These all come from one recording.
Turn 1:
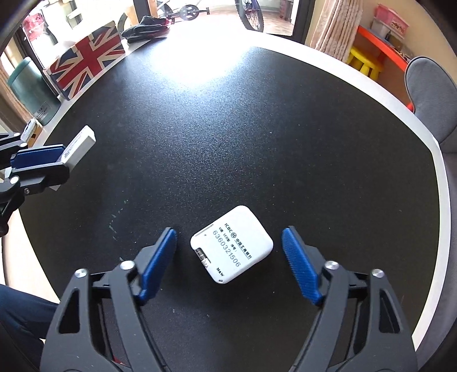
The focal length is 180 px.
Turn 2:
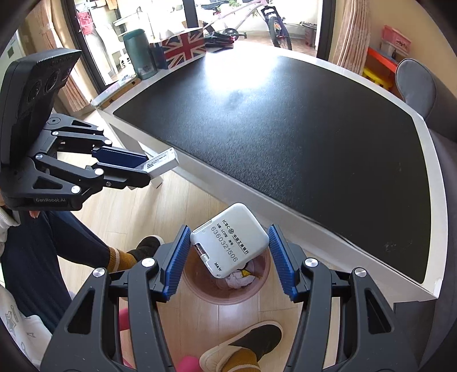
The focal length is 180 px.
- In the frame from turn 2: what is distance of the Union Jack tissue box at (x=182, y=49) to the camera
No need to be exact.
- approximately 0.39 m
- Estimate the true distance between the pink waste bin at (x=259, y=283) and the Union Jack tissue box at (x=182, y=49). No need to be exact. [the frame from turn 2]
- approximately 0.65 m
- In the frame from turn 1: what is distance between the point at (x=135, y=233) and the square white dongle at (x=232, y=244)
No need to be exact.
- approximately 0.08 m
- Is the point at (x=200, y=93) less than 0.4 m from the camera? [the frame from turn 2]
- yes
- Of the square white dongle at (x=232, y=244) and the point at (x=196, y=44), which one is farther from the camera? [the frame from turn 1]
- the point at (x=196, y=44)
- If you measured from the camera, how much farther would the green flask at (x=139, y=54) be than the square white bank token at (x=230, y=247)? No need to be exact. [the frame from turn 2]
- approximately 0.21 m
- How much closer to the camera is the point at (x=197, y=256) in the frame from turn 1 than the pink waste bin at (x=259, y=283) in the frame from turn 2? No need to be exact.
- 0.23 m
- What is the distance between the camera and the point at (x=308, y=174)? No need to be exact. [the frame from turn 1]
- approximately 0.14 m
